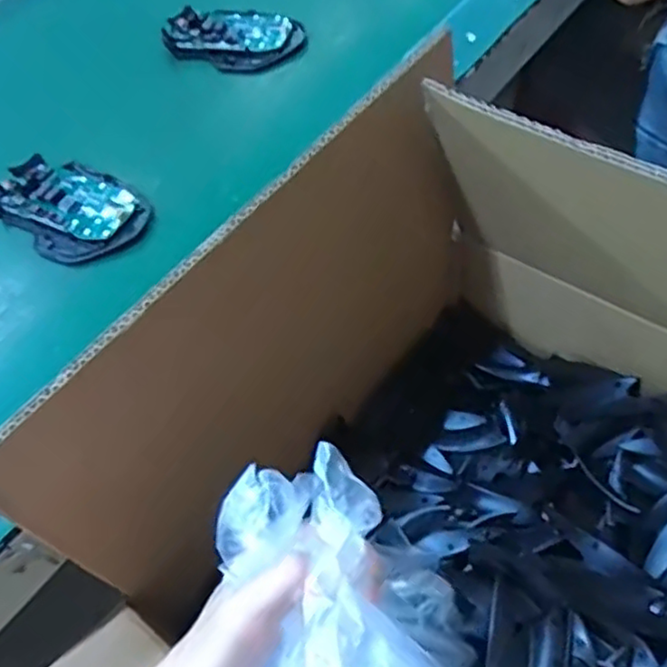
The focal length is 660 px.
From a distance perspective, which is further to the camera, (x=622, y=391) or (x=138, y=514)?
(x=622, y=391)

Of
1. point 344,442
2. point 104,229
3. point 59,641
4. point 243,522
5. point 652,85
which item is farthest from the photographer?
point 652,85

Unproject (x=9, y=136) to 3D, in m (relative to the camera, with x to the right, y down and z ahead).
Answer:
(-0.341, -0.208, 0.697)

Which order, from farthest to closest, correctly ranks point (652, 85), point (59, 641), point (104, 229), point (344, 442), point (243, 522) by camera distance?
point (652, 85) > point (344, 442) > point (104, 229) > point (59, 641) > point (243, 522)

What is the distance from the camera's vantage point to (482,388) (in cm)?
54.2

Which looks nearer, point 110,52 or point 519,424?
point 519,424

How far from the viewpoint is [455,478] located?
1.702ft

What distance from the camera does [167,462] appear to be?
1.295 feet

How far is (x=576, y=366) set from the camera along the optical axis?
21.10 inches

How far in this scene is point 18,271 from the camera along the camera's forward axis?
62.9 cm

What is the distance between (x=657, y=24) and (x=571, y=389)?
475mm

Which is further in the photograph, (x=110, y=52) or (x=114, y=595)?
(x=110, y=52)

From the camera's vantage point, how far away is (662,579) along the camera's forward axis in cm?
42.9

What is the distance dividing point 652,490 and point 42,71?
0.707 m

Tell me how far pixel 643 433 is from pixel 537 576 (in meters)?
0.144

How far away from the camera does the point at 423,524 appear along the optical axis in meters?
0.465

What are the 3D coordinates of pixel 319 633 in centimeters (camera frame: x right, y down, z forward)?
(-0.5, 11.1, 24.5)

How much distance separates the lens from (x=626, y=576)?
42.8 cm

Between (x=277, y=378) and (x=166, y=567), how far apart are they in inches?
5.49

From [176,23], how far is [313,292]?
262mm

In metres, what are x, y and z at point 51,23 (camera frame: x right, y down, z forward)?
(-0.296, -0.325, 0.695)

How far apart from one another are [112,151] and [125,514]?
56.6cm

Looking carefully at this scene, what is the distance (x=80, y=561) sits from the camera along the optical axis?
14.71 inches
